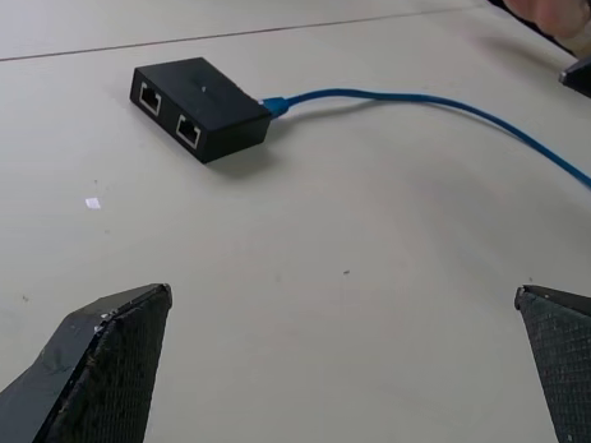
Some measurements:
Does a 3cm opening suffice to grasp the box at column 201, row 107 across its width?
no

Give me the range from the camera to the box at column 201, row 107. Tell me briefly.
24.3cm from the camera.

